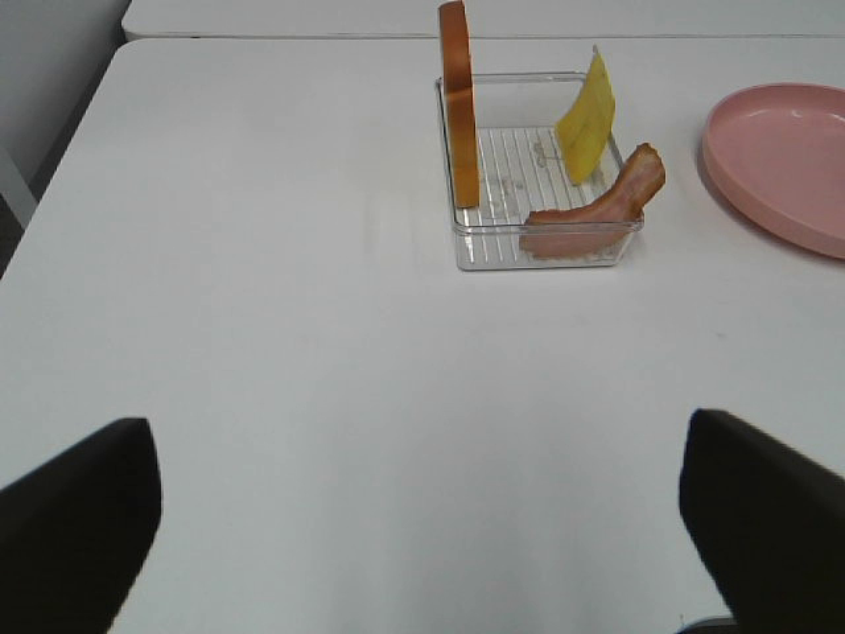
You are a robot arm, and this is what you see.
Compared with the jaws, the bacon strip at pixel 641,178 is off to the right.
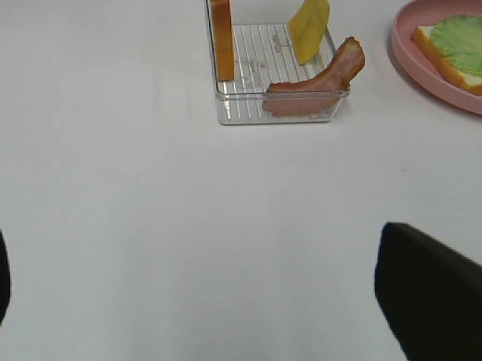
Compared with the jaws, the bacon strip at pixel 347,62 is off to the right.
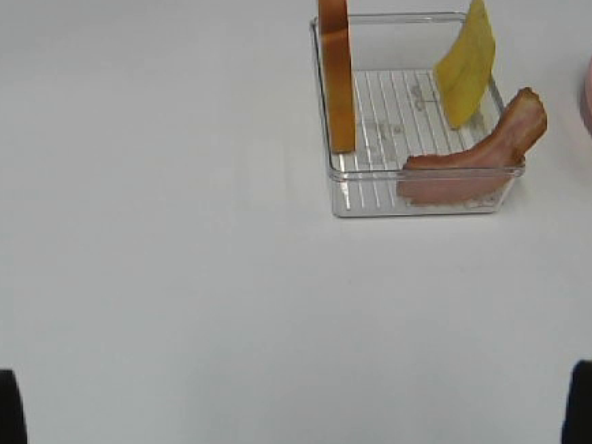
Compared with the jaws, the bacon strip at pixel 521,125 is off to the right.
